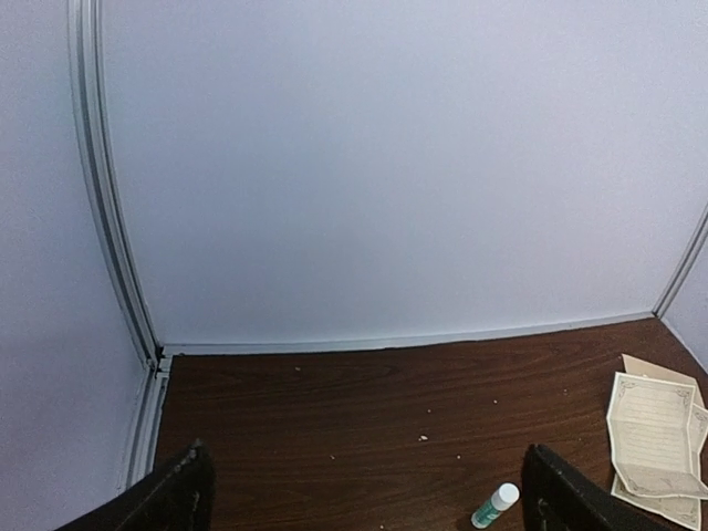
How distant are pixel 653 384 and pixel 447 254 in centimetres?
44.4

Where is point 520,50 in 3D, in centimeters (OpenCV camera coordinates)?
(20.5, -29.7, 39.8)

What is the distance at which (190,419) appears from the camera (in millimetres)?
448

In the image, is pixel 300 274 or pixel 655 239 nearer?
pixel 300 274

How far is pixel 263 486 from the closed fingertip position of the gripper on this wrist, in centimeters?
37.6

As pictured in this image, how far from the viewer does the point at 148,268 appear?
47.7 cm

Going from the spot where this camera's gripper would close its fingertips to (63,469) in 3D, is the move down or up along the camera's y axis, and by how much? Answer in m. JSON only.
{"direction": "down", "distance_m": 0.142}

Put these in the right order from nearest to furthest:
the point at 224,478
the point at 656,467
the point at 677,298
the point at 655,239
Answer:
the point at 224,478, the point at 656,467, the point at 655,239, the point at 677,298

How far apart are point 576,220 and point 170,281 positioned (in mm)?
667

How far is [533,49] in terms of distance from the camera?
39.8cm

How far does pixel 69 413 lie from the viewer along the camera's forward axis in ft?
0.97

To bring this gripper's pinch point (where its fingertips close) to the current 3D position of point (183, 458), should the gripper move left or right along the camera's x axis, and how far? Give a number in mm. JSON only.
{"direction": "left", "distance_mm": 47}

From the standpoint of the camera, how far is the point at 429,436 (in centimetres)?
47.4

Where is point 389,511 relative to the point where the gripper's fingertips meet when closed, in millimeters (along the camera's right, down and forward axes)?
(30, 224, 288)

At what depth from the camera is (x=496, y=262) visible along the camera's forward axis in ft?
1.93

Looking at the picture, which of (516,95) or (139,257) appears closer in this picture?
(516,95)

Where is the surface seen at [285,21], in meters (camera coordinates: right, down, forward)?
(-0.086, -0.282, 0.340)

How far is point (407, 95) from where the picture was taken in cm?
41.6

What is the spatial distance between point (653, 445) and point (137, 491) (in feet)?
2.30

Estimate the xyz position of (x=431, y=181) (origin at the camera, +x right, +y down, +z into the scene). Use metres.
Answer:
(0.092, -0.129, 0.488)

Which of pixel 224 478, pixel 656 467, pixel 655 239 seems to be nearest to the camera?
pixel 224 478

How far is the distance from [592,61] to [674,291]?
684 millimetres

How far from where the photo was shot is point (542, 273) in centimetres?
62.6

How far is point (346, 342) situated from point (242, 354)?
0.17 m

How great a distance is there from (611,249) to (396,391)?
507 mm

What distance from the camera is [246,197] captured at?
0.45 meters
